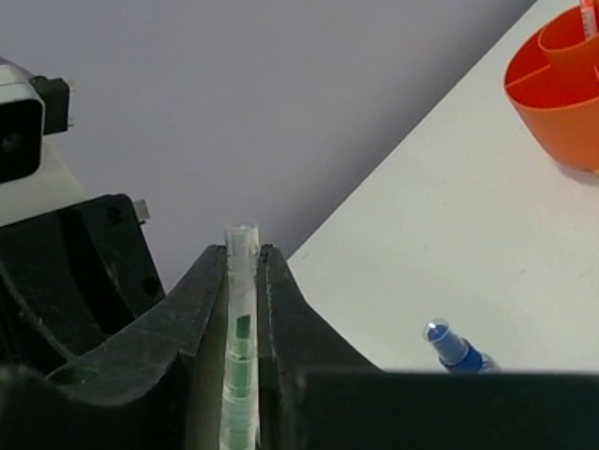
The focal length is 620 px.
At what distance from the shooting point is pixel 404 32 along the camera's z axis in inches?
31.95

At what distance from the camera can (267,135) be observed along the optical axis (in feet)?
2.544

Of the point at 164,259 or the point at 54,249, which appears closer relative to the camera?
the point at 54,249

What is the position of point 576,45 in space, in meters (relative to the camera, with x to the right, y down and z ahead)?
(0.222, -0.145, 0.499)

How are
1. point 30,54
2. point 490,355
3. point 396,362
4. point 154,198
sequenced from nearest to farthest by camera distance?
point 490,355 → point 396,362 → point 30,54 → point 154,198

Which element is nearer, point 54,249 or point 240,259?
point 240,259

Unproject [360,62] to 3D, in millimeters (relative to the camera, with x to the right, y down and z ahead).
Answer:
(79, -211, 798)

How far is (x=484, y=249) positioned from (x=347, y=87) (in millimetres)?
311

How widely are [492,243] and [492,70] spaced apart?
0.952ft

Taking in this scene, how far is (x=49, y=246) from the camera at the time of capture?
0.739 ft

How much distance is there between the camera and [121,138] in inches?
27.74

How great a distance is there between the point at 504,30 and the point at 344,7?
0.256m

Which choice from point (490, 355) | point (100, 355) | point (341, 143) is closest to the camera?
point (100, 355)

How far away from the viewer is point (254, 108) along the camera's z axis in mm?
759

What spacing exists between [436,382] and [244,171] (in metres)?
0.751

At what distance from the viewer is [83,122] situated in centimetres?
68.3

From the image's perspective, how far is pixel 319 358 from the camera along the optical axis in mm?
83

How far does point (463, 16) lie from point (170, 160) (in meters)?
0.443

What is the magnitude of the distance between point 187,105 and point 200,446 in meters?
0.682

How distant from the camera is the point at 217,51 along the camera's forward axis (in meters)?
0.719

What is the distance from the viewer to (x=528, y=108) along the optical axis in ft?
1.728

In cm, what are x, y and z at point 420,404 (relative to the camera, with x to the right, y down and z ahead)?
(0.6, 0.9, 3.4)

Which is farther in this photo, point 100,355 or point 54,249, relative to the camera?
point 54,249
